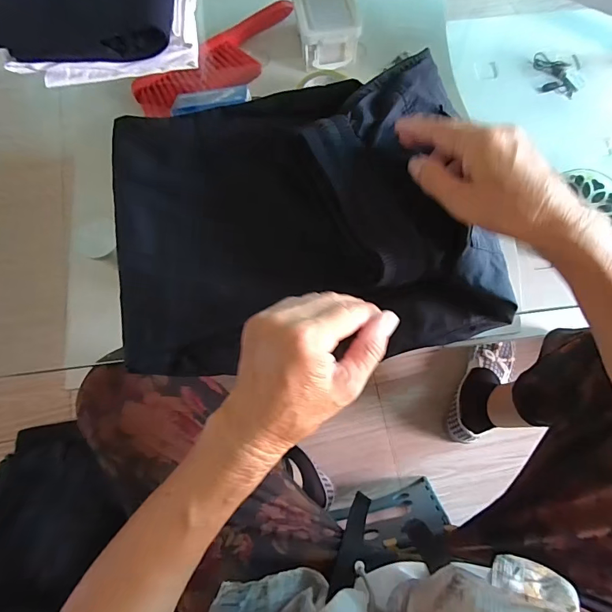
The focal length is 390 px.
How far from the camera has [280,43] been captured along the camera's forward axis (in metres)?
0.668

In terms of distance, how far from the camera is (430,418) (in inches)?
31.20

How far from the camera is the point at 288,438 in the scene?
257 mm

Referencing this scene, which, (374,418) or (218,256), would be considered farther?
(374,418)

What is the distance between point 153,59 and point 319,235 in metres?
0.276

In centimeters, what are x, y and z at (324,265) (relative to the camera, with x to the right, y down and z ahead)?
(2.0, -4.3, 41.0)

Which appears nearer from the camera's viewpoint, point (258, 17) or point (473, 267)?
point (473, 267)

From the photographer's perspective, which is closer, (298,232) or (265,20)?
(298,232)

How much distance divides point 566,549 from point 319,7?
79.5 centimetres

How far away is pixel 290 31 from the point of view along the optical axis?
0.668 meters

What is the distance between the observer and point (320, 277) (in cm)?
41.0

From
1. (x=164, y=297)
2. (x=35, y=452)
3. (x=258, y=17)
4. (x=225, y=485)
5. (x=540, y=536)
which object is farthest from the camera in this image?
(x=35, y=452)

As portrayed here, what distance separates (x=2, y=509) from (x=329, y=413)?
781 millimetres

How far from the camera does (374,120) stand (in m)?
0.345

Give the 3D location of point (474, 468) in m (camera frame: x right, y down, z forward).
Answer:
(0.321, 0.305, 0.739)

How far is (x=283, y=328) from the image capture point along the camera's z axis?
0.799 ft

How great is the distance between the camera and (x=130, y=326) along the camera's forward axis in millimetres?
360

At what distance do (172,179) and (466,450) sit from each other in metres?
0.703

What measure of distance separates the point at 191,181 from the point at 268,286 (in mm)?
129

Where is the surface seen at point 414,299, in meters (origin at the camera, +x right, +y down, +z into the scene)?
(0.100, -0.006, 0.352)

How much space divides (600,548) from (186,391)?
443 mm

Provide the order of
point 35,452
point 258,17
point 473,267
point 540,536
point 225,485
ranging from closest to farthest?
point 225,485
point 473,267
point 540,536
point 258,17
point 35,452

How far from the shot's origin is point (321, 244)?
409 millimetres
